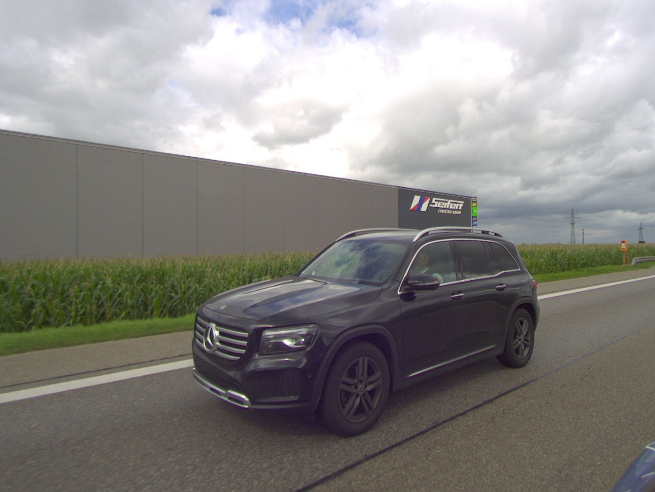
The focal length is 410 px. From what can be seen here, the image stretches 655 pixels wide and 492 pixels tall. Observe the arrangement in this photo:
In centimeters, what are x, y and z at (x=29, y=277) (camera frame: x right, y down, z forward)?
(-786, 80, 1088)

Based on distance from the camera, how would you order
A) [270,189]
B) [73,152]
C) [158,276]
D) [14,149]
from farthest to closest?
1. [270,189]
2. [73,152]
3. [14,149]
4. [158,276]

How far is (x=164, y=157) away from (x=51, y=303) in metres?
48.8

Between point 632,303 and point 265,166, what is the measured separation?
5947 centimetres

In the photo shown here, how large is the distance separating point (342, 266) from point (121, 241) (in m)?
53.3

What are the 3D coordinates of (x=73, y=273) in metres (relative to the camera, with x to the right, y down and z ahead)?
(-7.68, 0.80, 12.47)

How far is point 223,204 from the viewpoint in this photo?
200ft

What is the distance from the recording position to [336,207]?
249ft

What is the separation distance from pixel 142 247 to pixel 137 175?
8.92 metres

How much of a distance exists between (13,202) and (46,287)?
4308 cm

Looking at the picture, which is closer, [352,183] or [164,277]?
[164,277]

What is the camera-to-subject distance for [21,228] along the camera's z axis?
45.2 m

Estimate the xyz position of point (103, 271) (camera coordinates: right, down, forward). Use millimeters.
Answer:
(-6900, 745, 12720)

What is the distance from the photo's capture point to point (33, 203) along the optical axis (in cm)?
4590

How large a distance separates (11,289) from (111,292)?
2.28 m

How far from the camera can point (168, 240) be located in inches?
2188

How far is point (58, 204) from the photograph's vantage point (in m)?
47.5

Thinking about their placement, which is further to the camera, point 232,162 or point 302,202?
point 302,202

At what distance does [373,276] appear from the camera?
5675 millimetres

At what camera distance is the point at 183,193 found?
187 feet

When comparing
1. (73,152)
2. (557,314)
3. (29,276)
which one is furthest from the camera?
(73,152)

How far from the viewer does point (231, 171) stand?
203ft
